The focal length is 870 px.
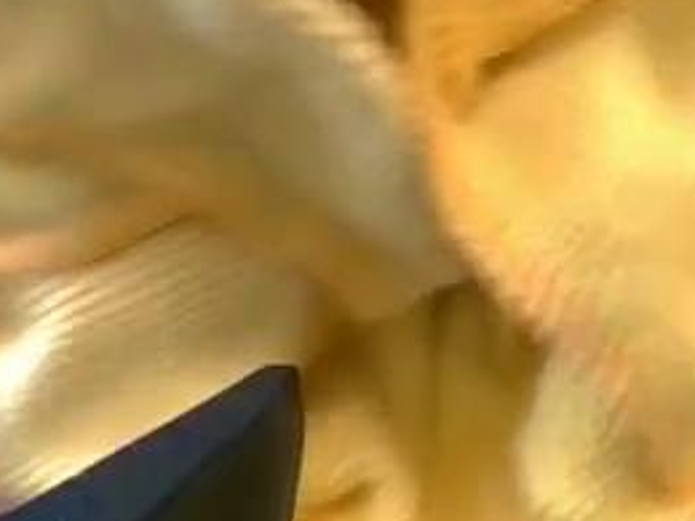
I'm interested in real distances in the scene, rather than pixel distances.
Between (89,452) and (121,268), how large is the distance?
2.5 cm

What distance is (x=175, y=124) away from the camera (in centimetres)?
10.4

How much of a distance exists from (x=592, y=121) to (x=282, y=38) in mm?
35

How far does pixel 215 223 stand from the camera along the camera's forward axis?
0.378 ft

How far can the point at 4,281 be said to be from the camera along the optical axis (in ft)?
0.379

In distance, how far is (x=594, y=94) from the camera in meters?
0.094

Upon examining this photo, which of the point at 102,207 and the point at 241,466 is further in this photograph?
the point at 102,207

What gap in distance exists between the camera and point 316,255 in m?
0.116

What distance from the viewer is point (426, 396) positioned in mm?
131

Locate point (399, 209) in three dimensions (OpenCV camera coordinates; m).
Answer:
(0.007, -0.006, 0.103)

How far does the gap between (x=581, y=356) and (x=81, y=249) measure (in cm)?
6.2

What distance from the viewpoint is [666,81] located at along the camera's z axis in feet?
0.310

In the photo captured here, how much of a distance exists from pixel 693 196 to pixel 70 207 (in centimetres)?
7.5

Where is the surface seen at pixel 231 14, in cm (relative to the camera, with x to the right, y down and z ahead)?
(-1.1, -2.3, 8.4)

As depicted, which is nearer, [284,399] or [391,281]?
[284,399]

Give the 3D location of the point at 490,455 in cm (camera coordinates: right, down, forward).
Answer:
(2.2, 2.9, 12.8)

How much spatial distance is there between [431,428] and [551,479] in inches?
1.03

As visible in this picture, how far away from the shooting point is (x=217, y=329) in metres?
0.118

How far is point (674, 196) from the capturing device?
0.310 feet

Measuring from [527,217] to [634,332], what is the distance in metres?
0.018
